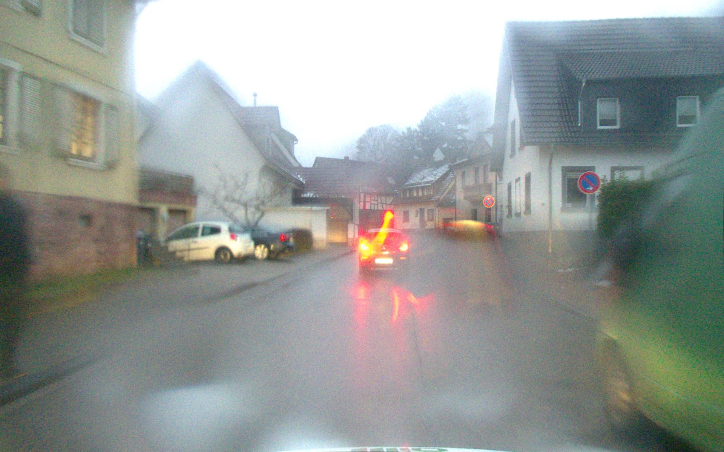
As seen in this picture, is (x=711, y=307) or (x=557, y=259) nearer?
(x=711, y=307)

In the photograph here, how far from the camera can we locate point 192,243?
2092 centimetres

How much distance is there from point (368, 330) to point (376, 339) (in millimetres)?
615

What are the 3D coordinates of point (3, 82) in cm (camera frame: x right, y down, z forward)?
(-732, -268, 1221)

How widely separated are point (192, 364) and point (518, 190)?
2324cm

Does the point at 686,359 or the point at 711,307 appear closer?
the point at 711,307

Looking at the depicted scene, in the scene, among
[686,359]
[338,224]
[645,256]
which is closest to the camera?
[686,359]

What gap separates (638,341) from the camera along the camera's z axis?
4.35 metres

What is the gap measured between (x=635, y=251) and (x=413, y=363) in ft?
10.7

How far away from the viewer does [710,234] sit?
350 cm

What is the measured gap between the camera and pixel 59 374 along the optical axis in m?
6.12

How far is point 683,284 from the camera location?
374 centimetres

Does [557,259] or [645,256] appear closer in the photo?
[645,256]

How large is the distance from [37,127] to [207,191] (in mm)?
21025

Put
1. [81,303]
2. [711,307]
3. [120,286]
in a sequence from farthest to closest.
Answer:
[120,286] > [81,303] > [711,307]

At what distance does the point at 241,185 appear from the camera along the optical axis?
111 ft

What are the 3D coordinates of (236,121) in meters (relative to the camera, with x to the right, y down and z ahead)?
(-7.28, -5.35, 33.87)

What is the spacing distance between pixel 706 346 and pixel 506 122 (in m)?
28.2

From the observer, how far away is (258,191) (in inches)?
1330

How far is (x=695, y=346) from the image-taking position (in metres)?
3.57

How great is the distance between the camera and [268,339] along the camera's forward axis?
8.23 metres

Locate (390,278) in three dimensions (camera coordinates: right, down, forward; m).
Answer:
(0.68, 1.65, 18.60)

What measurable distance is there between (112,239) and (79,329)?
25.4 ft
